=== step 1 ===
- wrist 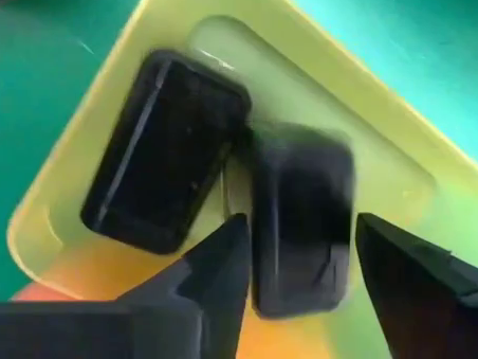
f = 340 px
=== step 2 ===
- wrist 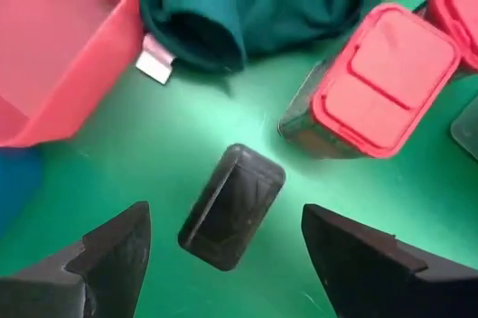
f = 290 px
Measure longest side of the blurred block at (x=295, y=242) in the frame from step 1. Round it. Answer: Looks like 6 cm.
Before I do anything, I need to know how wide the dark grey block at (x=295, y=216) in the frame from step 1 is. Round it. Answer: 3 cm
